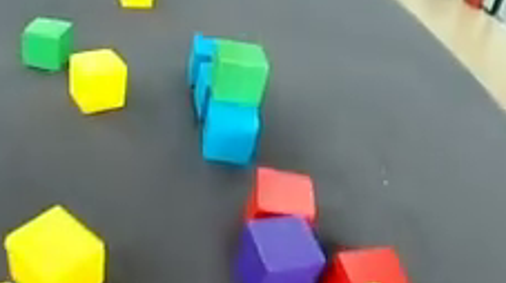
### Should the photographer's focus distance for the green cube at pixel (241, 63) be set farther or nearer compared with that for the yellow cube at pixel (52, 252)?
1) farther
2) nearer
1

### If the image were flipped so that left becomes right, which side of the red cube at pixel (355, 270) would the green cube at pixel (241, 63) be on, right or left?
1) right
2) left
1

### Copying the photo's arrangement of the green cube at pixel (241, 63) and the red cube at pixel (355, 270) onto a shelf, which side would the green cube at pixel (241, 63) occupy, right or left?
1) right
2) left
2

### Which vertical edge of the frame is the closest one to the yellow cube at pixel (52, 252), left or right?
1) right
2) left
2

